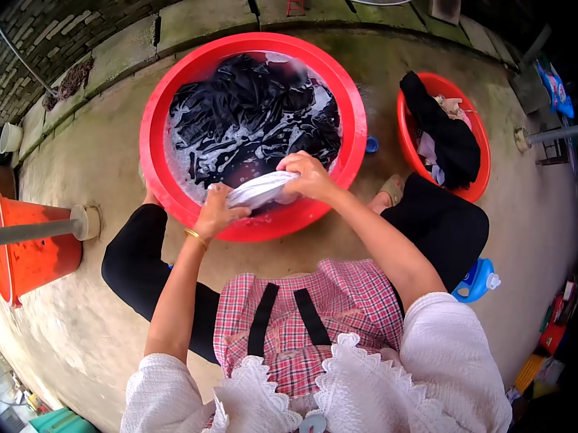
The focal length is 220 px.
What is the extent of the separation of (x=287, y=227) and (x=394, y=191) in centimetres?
43.1

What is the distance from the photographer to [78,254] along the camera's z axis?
727 millimetres

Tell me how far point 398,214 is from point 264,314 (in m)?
0.447

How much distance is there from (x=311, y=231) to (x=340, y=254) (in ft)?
0.426

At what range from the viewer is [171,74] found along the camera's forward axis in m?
0.580

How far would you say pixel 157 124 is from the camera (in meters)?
0.595

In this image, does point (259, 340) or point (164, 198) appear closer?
point (259, 340)

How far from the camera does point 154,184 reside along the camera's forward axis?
0.572m

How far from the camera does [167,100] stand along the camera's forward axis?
23.69 inches

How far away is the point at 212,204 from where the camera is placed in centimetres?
40.9

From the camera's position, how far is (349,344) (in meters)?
0.233

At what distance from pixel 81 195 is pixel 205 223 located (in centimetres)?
94.9

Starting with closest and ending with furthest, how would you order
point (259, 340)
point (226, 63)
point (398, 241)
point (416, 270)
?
point (416, 270), point (398, 241), point (259, 340), point (226, 63)

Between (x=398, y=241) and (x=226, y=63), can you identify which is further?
(x=226, y=63)

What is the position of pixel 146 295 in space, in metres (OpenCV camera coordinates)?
(-0.281, 0.160, 0.358)

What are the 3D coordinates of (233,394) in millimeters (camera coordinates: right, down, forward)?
(-60, 209, 193)

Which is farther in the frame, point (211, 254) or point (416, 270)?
point (211, 254)

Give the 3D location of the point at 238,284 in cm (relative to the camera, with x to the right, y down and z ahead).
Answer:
(-10.8, 15.0, 46.3)

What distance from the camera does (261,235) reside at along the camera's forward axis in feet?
1.976

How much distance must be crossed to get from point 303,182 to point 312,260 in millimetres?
439

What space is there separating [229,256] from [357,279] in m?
0.482

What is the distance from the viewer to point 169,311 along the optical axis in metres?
0.294

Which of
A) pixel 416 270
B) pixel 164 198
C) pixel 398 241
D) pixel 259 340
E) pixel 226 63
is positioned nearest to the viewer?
pixel 416 270
